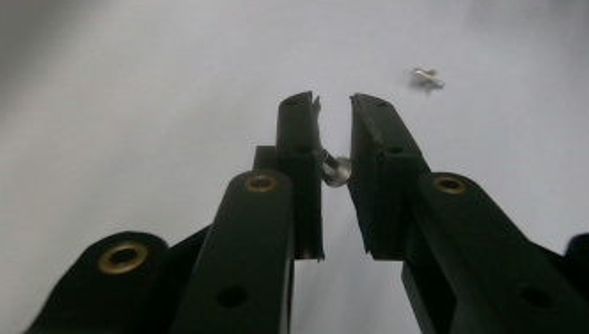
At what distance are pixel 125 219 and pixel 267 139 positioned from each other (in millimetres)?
65

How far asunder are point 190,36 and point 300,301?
130mm

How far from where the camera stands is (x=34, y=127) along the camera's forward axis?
0.16 metres

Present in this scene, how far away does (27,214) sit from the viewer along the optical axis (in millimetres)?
147

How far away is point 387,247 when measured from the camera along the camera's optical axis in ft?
0.30

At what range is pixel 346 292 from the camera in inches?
5.84

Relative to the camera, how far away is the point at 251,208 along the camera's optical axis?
0.07 metres

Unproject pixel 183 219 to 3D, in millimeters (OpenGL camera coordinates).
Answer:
(-43, -20, -152)

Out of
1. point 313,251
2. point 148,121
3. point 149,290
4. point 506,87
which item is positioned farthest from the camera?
point 506,87

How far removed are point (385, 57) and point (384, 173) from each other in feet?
0.41

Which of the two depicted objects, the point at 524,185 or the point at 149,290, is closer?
the point at 149,290

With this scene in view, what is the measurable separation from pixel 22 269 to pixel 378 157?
0.13m

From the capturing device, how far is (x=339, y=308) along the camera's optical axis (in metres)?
0.15

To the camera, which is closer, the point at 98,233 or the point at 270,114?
the point at 98,233

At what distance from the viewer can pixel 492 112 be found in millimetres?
188

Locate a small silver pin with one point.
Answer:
(332,167)

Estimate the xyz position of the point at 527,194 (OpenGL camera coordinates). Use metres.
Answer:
(0.109, -0.013, -0.174)

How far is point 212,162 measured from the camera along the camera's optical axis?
0.16 meters
